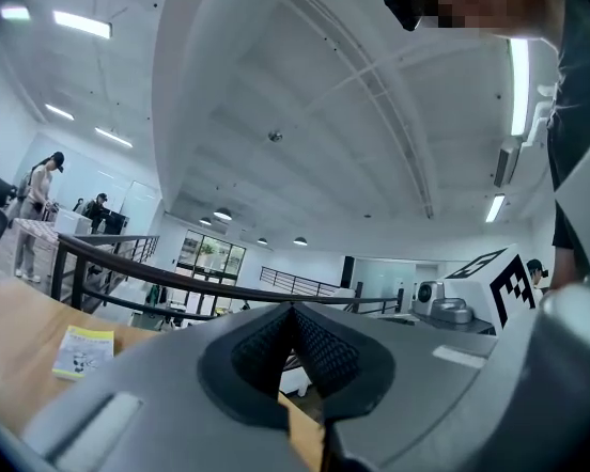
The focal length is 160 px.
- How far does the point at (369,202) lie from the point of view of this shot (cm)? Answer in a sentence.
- The z-distance from the camera to the point at (369,202) is 468 cm.
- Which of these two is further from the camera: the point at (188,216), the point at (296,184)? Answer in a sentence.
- In this photo, of the point at (188,216) and the point at (296,184), the more distant one is the point at (188,216).
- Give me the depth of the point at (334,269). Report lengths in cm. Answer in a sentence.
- From where the picture was taken, the point at (334,269) is about 653 cm away.
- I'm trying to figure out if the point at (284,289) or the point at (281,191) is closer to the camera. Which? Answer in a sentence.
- Of the point at (284,289) and the point at (281,191), the lower depth value goes to the point at (281,191).
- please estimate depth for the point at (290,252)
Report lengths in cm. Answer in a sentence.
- The camera sees the point at (290,252) at a depth of 720 cm.
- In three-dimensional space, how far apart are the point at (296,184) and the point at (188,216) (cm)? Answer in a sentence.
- distance from the point at (296,184) to the point at (188,216) is roughly 480 cm
